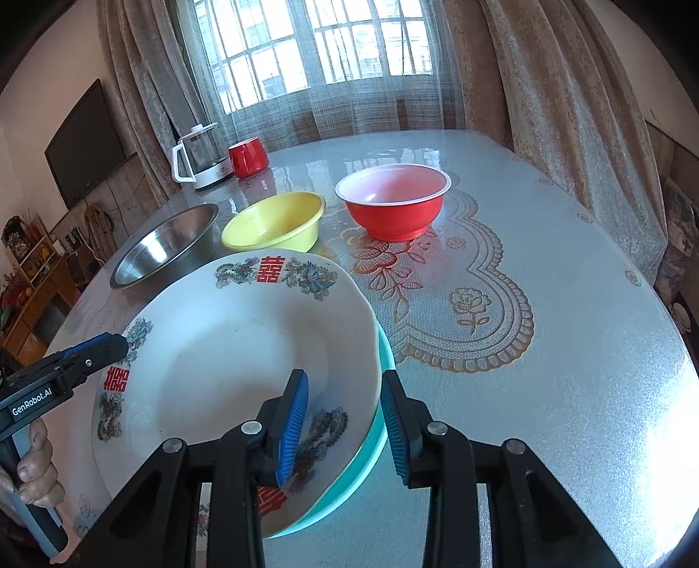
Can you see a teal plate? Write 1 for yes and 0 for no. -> 1
